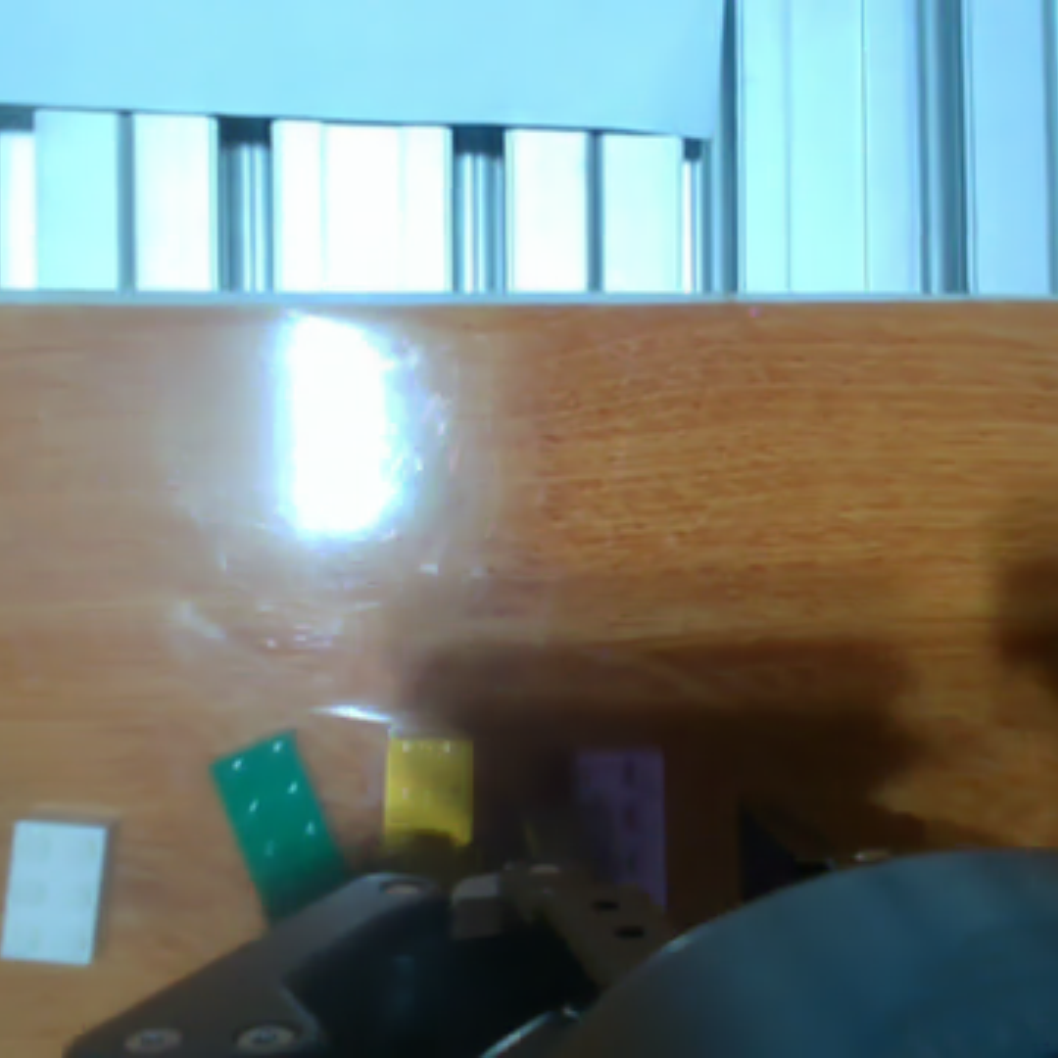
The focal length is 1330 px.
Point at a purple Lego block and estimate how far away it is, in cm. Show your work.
Pixel: (621, 774)
Edges: (587, 830), (663, 827)
Span in pixels = √((663 - 587)² + (830 - 827)²) = 76 px
Real span ≈ 1.4 cm
Depth = focal length × real span / span in pixels = 1330 × 1.4 / 76 = 24.5 cm
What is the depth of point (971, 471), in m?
0.259
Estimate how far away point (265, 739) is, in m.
0.243
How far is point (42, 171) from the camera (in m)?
0.258
